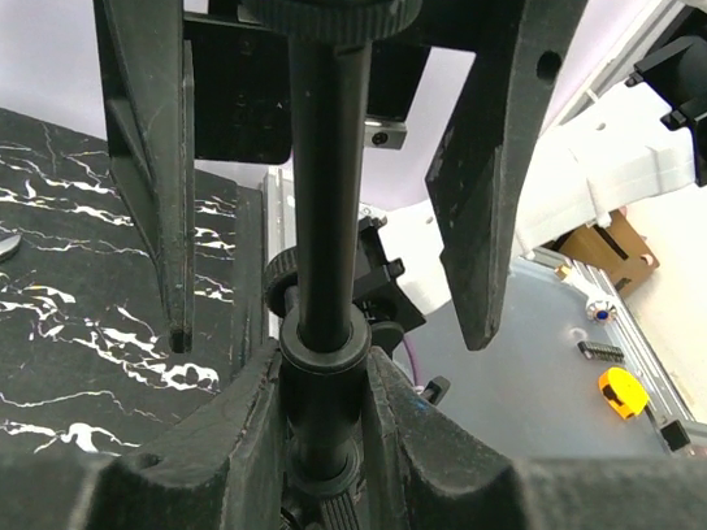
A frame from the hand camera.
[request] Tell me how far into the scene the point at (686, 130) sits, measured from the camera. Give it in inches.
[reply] 13.3 in
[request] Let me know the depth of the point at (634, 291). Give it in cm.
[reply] 255.3 cm
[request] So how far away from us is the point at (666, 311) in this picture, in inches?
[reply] 94.3 in
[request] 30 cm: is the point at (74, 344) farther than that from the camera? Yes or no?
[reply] Yes
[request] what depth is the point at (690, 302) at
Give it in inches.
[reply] 91.0 in
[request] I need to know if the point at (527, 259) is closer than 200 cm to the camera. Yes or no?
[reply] Yes
